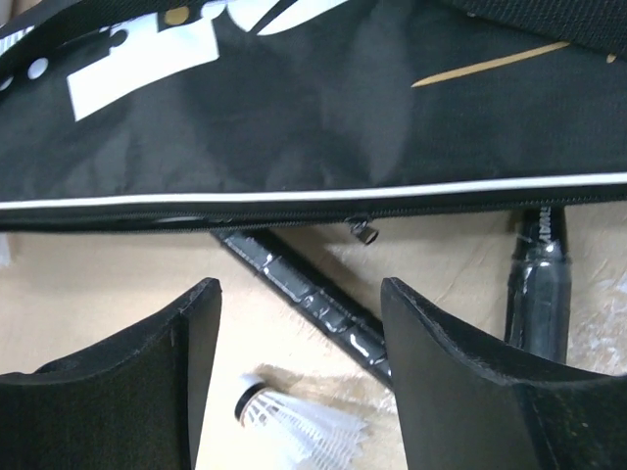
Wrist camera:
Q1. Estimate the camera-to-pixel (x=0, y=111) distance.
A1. Close to 8.9in.

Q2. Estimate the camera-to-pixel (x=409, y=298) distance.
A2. Close to 4.7in.

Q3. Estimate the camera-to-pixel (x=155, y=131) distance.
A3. Close to 7.6in.

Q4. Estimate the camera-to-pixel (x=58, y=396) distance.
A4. Close to 2.0in.

